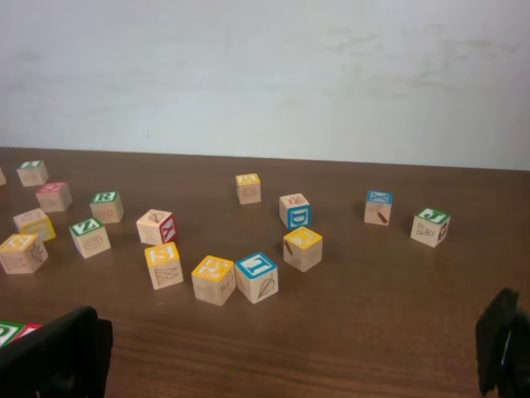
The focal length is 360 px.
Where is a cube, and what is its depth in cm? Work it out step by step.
Position in the image: (255, 269)
Edges: (247, 256), (267, 297)
Size in the image = sqrt((267 - 247)^2 + (297 - 256)^2) = 46 px
Physical size: about 4.3 cm
Distance = focal length * physical size / size in the image = 360 * 4.3 / 46 = 33.7 cm
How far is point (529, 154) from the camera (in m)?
0.566
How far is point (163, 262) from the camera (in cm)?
34.8
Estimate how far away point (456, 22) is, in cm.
49.8
